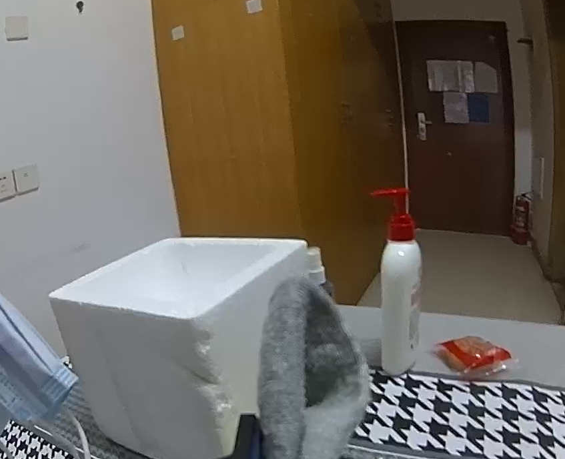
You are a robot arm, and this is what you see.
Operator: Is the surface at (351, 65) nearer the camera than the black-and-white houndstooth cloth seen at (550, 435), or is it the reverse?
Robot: the black-and-white houndstooth cloth seen at (550, 435)
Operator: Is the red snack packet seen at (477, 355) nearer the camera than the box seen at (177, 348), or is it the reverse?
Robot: the box
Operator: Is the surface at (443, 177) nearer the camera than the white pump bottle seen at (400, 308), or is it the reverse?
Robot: the white pump bottle seen at (400, 308)
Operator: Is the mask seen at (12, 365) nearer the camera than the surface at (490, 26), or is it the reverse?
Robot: the mask seen at (12, 365)
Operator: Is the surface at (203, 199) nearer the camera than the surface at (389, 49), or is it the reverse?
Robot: the surface at (203, 199)
